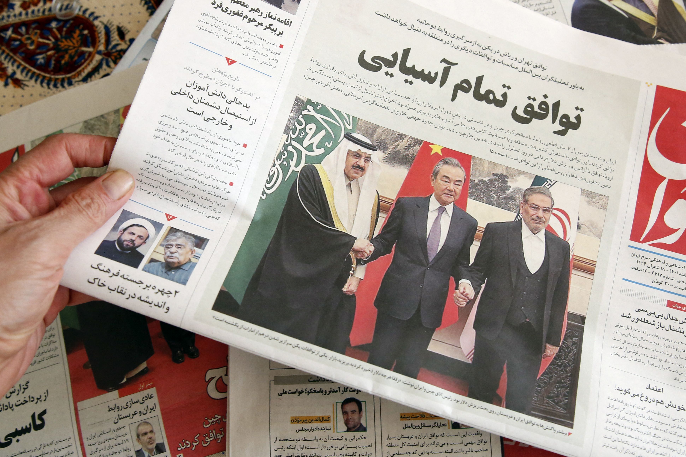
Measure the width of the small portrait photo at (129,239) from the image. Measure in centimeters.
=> 2.7 centimeters
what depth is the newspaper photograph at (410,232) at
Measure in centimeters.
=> 29.4 centimeters
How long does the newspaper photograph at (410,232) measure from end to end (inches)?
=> 8.6 inches
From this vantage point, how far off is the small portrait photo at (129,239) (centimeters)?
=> 27.6 centimeters
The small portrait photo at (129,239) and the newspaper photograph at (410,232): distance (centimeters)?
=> 17.4 centimeters
